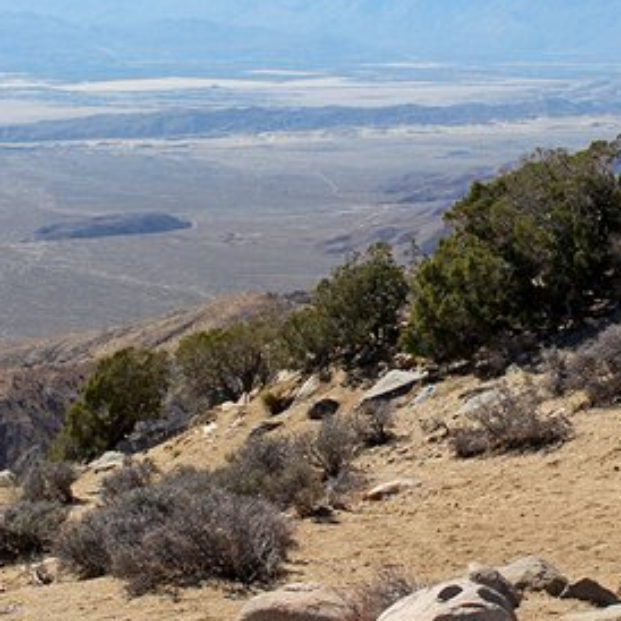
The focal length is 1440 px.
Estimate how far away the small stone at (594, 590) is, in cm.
878.9
